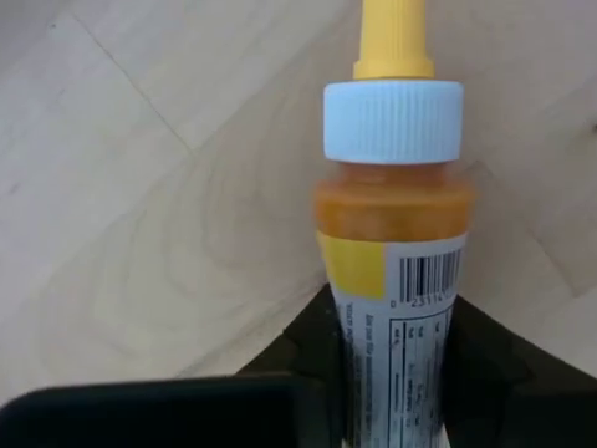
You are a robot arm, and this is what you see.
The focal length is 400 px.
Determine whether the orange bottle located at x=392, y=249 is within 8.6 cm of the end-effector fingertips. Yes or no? Yes.
